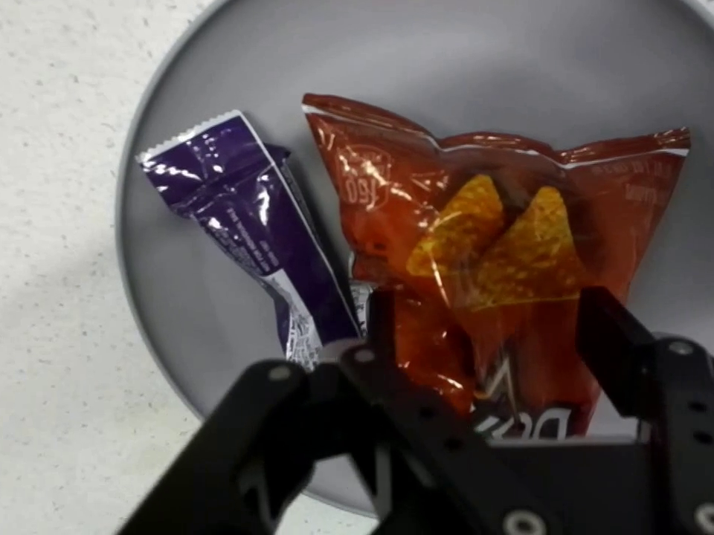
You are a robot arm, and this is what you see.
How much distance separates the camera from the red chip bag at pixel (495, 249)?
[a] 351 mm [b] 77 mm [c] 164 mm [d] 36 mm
[c]
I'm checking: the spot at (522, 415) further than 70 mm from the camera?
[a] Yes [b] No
[a]
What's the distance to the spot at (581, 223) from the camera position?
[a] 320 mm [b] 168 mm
[b]
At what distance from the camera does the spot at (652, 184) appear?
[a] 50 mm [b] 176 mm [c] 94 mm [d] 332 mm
[b]
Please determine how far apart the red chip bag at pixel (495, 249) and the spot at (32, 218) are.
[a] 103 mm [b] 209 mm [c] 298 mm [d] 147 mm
[b]
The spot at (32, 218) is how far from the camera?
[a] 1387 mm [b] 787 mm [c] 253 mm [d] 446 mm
[c]
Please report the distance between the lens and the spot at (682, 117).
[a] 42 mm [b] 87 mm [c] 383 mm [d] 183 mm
[d]
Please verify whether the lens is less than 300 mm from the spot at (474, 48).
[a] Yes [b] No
[a]
